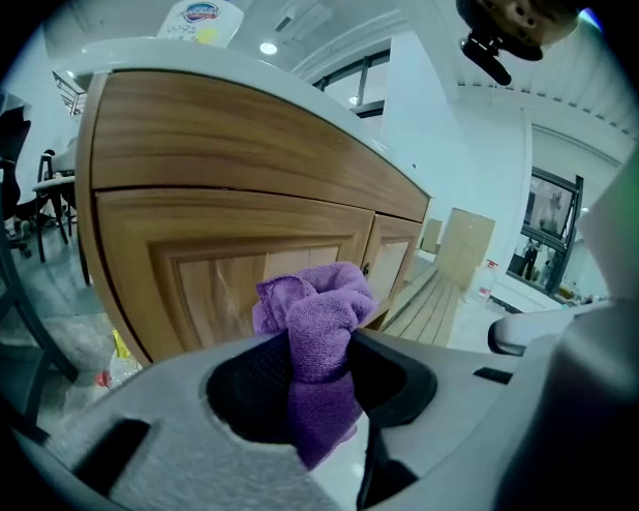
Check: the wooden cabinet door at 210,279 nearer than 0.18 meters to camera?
Yes.
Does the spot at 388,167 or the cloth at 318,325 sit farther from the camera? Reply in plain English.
Of the spot at 388,167 and the cloth at 318,325, the more distant from the viewpoint is the spot at 388,167.
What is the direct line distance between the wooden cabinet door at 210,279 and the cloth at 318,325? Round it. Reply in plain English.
Straight-line distance, the wooden cabinet door at 210,279 to the cloth at 318,325: 0.09 meters.
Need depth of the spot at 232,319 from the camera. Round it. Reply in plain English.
In this image, the depth of the spot at 232,319 is roughly 0.14 meters.
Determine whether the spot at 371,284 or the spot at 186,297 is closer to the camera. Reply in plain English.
The nearer to the camera, of the spot at 371,284 and the spot at 186,297, is the spot at 186,297.
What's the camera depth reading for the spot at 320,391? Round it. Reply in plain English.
From the lens, the spot at 320,391 is about 0.08 meters away.
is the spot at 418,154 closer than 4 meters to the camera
Yes.
